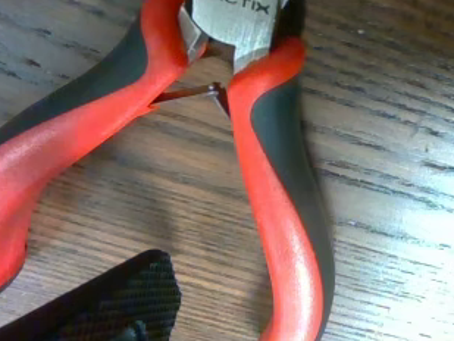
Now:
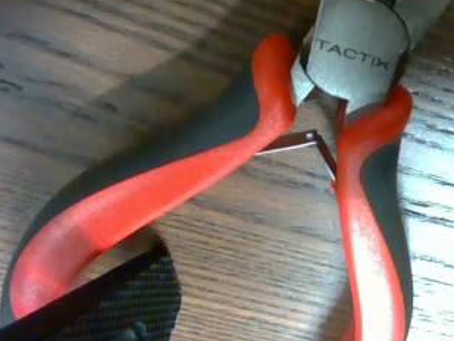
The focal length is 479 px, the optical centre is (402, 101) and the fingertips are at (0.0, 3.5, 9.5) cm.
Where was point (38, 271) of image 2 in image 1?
out of view
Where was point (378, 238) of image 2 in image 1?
[282, 194]
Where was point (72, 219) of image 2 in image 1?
out of view
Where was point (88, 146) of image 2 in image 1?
[14, 101]
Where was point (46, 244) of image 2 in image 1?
out of view
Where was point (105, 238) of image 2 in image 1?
[24, 188]
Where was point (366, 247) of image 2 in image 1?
[271, 204]
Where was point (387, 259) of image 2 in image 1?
[294, 218]
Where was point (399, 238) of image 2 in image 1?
[311, 196]
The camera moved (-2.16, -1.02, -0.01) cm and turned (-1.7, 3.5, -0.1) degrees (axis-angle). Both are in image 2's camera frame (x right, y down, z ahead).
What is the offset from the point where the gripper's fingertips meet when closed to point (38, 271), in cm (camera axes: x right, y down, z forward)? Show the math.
Same point in image 1: out of view, so can't triangulate
Depth ≈ 8.1 cm
Right of the camera = (x − centre x) × depth / focal length = (38 − 402) × 8.1 / 479 = -6.2 cm
Down from the camera = (y − centre y) × depth / focal length = (271 − 101) × 8.1 / 479 = 2.9 cm
Offset = (right, down, depth) − fingertips = (-6.2, 2.9, 8.1) − (0.0, 3.5, 9.5) = (-6.2, -0.6, -1.4) cm
Is that point where the fingertips would close? no
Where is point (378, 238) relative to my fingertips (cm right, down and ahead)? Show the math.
Same point in image 1: (282, 194)
Lens distortion: small
Without the rotation = (282, 194) rotated by (1.7, -3.5, 0.1) degrees = (251, 181)
Shift in x = 251 − 378 = -127 px
Pixels from centre = 251 − 402 = -151 px
Depth = (focal length × move right − pixels from centre × move ahead) / shift = (479 × (-2.16) − (-151) × (-0.01)) / (-127) = (-1034.64 − 1.51) / (-127) = -1036.15 / (-127) = 8.2 cm
Right of the camera = (x − centre x) × depth / focal length = (378 − 402) × 8.2 / 479 = -0.4 cm
Down from the camera = (y − centre y) × depth / focal length = (238 − 101) × 8.2 / 479 = 2.3 cm
Offset = (right, down, depth) − fingertips = (-0.4, 2.3, 8.2) − (0.0, 3.5, 9.5) = (-0.4, -1.2, -1.3) cm
Is that point where the fingertips would close? maybe
